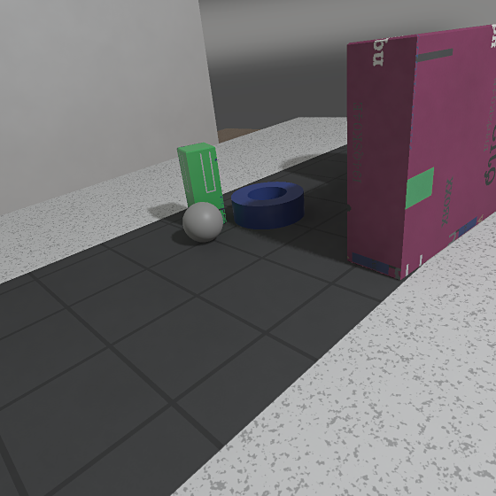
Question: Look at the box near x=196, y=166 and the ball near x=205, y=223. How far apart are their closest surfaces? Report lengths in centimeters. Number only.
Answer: 0.5

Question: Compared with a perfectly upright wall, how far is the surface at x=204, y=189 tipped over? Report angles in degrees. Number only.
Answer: 0

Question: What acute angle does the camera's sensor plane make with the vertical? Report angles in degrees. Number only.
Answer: 26

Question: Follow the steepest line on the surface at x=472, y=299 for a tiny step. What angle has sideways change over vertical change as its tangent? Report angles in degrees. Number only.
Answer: 90

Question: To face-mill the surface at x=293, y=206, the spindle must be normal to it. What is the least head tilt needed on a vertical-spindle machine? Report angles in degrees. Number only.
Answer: 90

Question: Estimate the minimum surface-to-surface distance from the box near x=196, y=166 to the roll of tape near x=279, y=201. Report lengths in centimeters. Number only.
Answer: 0.7

